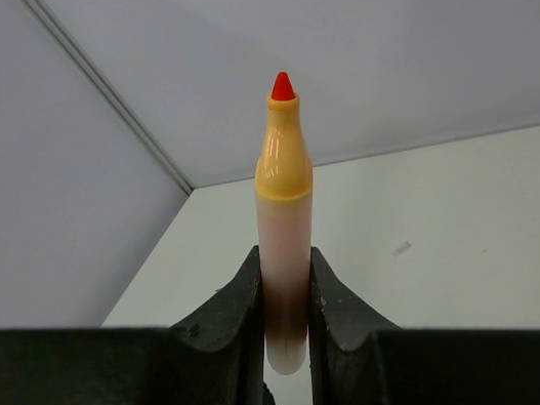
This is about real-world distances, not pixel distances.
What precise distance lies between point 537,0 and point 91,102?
98.3 centimetres

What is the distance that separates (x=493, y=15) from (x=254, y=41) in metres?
0.438

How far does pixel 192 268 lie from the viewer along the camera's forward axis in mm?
925

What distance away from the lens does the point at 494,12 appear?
616 millimetres

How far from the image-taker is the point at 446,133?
0.802 meters

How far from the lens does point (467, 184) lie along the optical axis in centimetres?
68.0

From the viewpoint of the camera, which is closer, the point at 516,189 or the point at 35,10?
the point at 516,189

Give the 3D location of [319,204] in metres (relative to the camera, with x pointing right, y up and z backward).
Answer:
(0.106, -0.004, -0.854)

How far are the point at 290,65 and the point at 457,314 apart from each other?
1.862ft

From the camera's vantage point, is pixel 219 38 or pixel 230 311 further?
pixel 219 38

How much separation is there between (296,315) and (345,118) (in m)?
0.796

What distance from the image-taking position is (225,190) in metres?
1.119

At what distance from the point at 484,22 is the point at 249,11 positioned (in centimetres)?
42.2

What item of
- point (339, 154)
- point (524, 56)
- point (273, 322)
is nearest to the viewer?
point (273, 322)

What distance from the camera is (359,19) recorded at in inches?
27.79

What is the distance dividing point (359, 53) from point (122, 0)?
1.701 ft

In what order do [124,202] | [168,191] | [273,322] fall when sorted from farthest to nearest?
[168,191]
[124,202]
[273,322]

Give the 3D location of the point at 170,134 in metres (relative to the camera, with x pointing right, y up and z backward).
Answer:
(-0.275, 0.188, -1.125)

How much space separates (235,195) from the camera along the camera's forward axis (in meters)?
1.070

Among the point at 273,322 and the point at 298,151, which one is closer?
the point at 298,151

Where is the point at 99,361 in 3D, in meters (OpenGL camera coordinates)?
(-0.014, -0.013, -0.034)

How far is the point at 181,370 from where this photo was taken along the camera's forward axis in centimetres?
4.3

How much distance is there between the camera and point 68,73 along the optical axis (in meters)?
1.005
